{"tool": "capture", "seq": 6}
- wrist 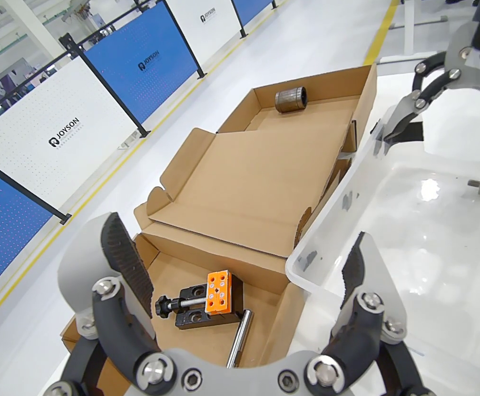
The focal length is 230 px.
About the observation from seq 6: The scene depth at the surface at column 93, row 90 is 2.53 m.
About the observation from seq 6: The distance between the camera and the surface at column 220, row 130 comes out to 0.59 m.
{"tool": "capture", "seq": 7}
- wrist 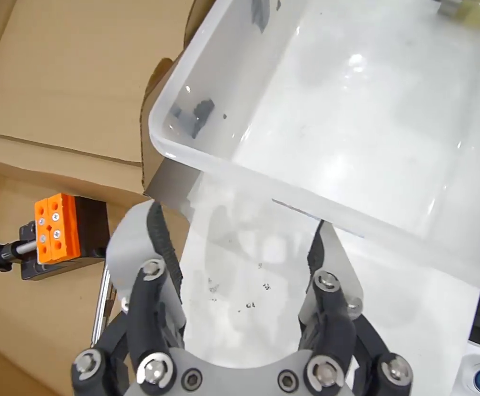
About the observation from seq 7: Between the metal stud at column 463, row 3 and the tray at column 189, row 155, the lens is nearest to the tray.
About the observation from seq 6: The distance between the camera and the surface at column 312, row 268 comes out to 0.26 m.
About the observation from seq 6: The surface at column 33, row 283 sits 1.81 m from the camera.
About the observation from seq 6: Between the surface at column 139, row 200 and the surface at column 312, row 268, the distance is 2.01 m.
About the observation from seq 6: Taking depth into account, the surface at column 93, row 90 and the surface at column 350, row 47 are 2.79 m apart.
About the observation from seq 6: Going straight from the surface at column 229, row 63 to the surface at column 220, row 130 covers 3.60 m.
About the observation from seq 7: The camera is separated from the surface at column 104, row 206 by 0.23 m.
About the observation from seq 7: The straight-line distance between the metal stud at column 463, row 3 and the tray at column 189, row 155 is 0.29 m.
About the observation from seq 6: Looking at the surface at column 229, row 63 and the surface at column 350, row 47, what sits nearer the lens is the surface at column 350, row 47.
